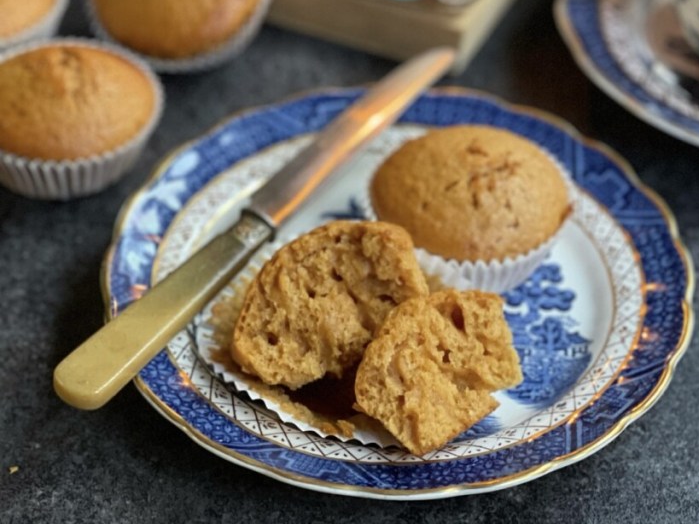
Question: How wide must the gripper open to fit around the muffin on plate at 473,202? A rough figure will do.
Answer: 6 centimetres.

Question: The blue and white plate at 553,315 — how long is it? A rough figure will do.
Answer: 19 centimetres.

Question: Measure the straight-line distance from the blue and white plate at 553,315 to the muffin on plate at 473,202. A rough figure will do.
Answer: 4 centimetres.

